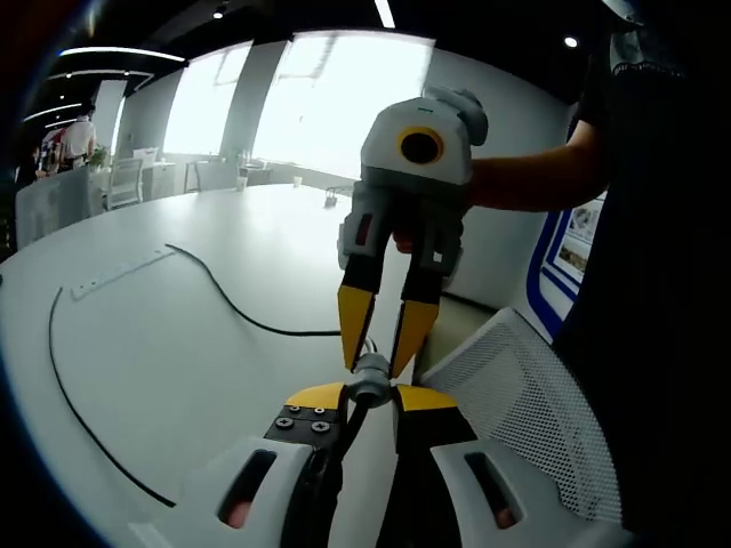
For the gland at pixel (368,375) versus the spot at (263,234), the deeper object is the spot at (263,234).
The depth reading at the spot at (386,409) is 0.27 meters.
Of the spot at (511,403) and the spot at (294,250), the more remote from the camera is the spot at (294,250).
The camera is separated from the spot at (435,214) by 0.17 meters.
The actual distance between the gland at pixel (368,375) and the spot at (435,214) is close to 0.12 meters.
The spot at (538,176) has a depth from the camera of 0.23 meters.
